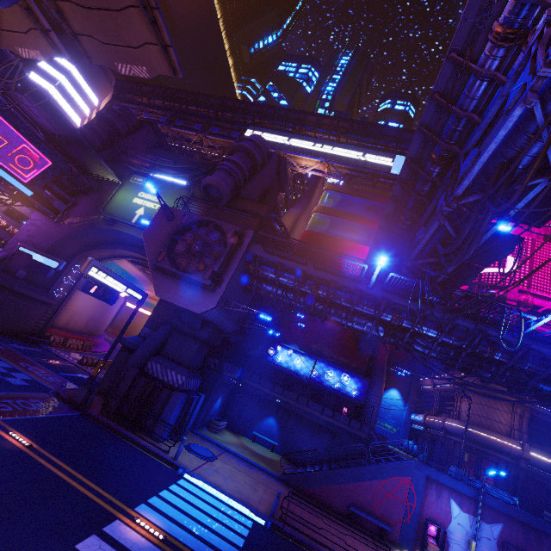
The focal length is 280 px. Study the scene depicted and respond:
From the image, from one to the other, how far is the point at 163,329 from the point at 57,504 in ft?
42.9

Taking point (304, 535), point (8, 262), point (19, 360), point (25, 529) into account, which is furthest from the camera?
point (8, 262)

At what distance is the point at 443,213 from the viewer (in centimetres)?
1118

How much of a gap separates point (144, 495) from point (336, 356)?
26519 millimetres

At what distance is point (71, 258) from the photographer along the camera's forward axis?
28.2 m

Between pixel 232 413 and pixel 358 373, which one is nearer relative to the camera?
pixel 232 413

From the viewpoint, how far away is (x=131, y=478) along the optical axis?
11273 mm

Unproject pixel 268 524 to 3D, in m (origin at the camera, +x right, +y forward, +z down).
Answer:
(-0.32, 12.20, 11.03)

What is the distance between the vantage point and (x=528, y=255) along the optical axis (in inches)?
1063

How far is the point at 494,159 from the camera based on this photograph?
9.02m

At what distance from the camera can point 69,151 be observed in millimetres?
23750

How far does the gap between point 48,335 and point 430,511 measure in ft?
119

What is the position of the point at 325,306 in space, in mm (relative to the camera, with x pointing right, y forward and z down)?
(3226, 17953, 2048)

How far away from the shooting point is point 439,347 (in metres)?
16.2

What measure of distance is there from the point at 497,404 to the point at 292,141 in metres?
44.4

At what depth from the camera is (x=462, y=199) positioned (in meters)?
10.1

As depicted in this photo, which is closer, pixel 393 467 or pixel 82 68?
pixel 393 467

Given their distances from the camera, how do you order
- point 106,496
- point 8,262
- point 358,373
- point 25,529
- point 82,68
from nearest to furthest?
point 25,529
point 106,496
point 8,262
point 358,373
point 82,68

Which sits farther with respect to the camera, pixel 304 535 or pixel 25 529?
pixel 304 535

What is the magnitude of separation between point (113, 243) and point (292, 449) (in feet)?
86.8

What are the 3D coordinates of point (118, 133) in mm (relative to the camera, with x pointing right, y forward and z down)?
(-17198, 30156, -15502)

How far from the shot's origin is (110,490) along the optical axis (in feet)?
32.7

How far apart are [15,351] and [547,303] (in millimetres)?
43313
